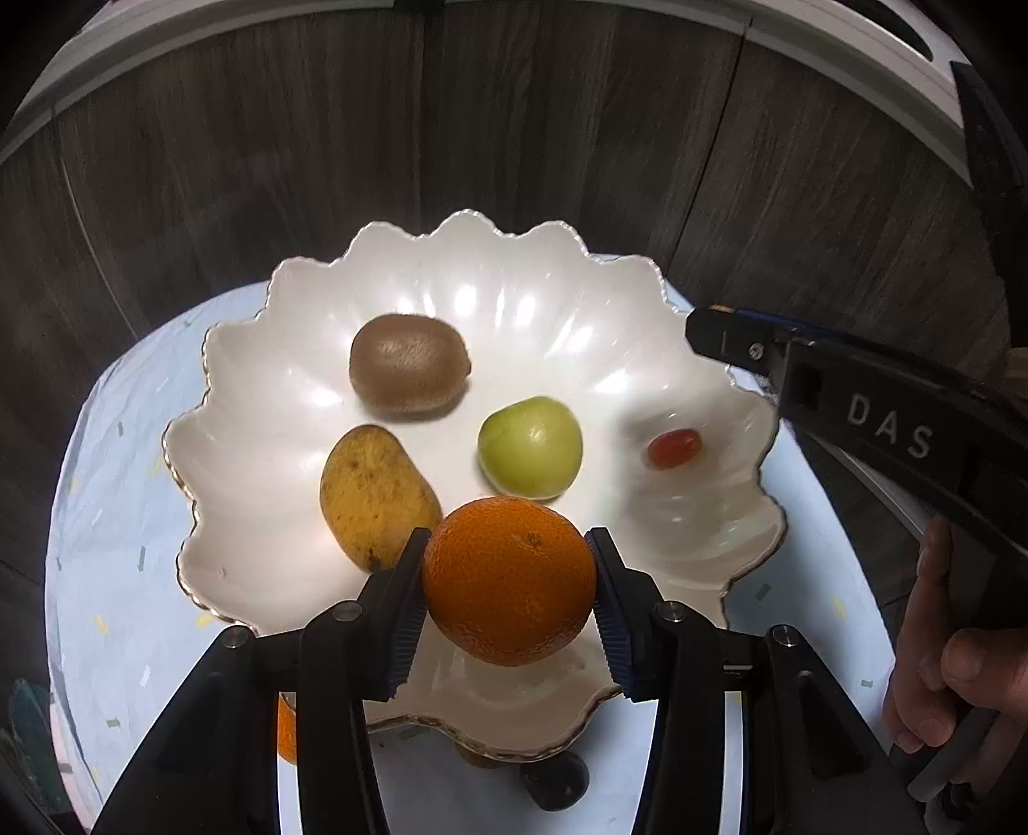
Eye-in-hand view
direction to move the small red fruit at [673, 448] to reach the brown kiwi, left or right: left
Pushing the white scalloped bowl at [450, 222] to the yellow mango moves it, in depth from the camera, closer
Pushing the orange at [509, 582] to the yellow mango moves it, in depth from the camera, farther
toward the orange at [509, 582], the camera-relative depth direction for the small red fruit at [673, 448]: closer
